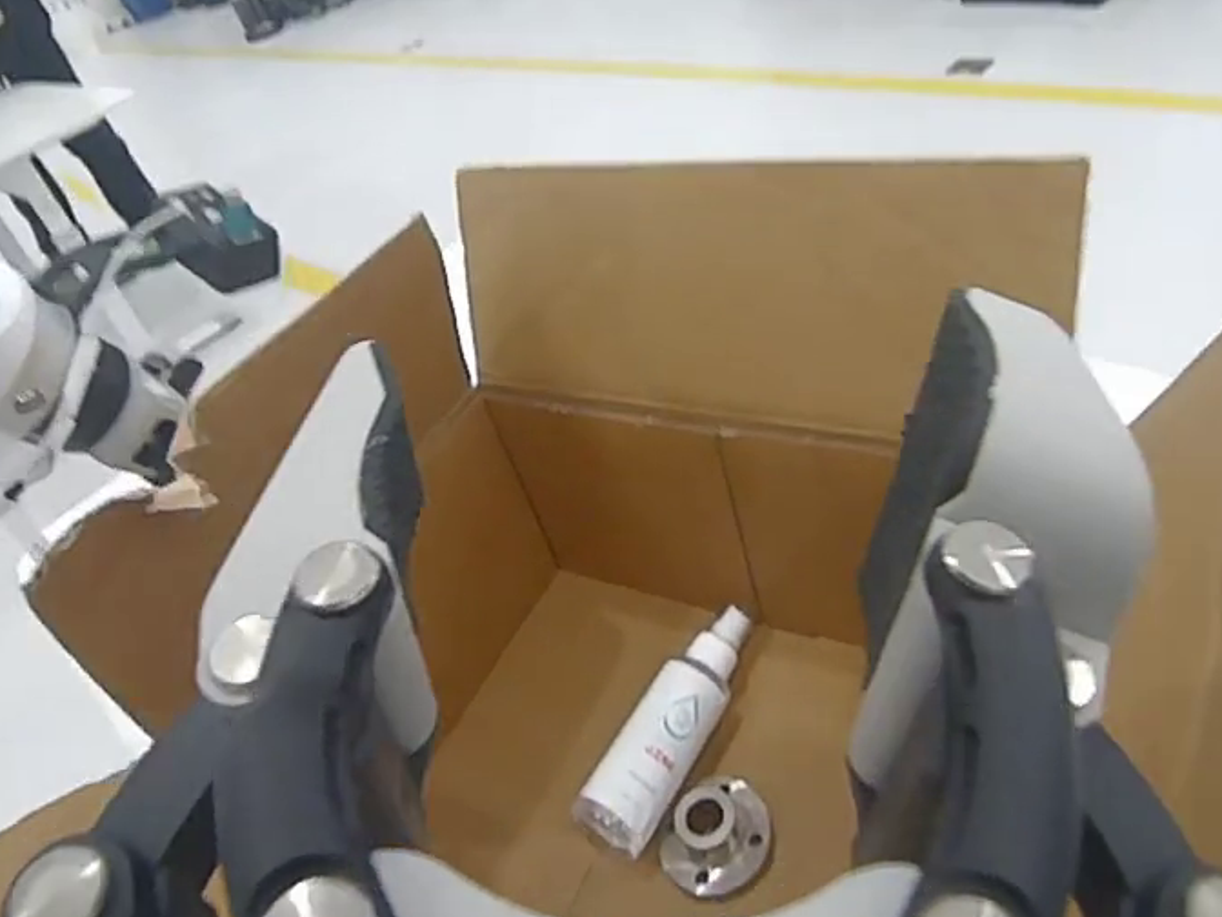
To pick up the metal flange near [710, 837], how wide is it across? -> 5.5 centimetres.
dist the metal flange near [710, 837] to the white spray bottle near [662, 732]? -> 5.3 centimetres.
